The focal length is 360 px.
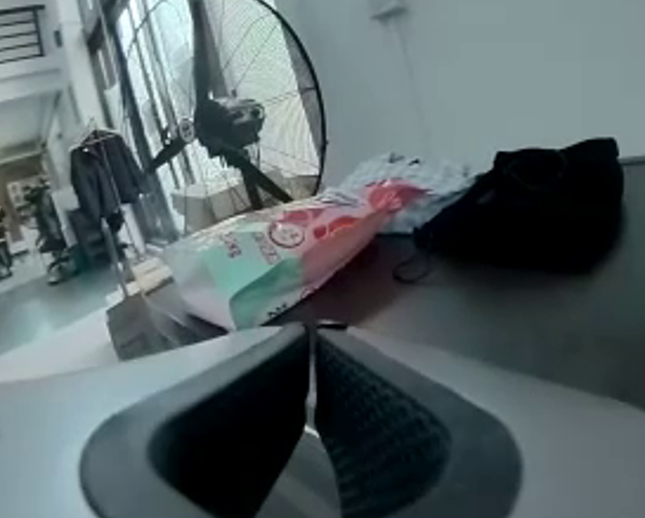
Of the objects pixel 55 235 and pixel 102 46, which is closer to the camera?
pixel 102 46

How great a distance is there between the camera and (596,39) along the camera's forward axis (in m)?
0.489

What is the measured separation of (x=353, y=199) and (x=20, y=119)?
217.42 inches

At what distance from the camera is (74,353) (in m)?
2.146

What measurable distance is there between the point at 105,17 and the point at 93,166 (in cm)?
148.7

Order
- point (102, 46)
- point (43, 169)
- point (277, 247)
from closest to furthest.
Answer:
point (277, 247)
point (102, 46)
point (43, 169)

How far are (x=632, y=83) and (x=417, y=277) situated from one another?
0.616m

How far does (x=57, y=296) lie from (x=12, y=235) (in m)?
1.741

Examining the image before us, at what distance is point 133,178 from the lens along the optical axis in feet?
10.300

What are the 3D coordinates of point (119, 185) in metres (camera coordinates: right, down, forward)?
(-1.922, -0.602, 3.063)

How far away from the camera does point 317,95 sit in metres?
0.701

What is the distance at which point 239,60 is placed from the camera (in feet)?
2.786

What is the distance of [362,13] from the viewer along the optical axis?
2.523 ft

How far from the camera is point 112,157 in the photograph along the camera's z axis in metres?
2.965

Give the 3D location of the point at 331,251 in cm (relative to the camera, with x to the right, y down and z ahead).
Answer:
(0.8, -0.6, 32.8)

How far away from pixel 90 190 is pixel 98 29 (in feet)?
6.298

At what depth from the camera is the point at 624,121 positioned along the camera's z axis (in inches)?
21.14

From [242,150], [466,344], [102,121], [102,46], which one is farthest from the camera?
[102,121]

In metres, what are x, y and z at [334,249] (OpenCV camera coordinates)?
(0.011, -0.008, 0.329)

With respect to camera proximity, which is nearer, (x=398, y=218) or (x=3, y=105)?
(x=398, y=218)

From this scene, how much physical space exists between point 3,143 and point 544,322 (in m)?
5.745

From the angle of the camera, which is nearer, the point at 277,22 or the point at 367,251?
the point at 367,251

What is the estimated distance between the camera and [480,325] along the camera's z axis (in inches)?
9.14
